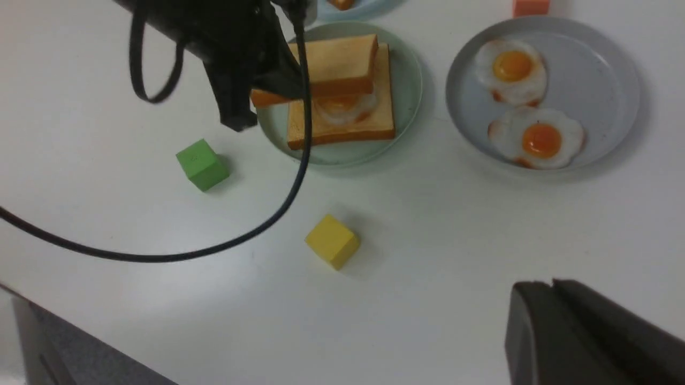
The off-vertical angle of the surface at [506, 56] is 82 degrees.
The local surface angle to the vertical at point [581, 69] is 89 degrees.
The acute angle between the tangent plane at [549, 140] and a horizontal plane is 5 degrees.
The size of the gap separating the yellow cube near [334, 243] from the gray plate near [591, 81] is 15.7 cm.
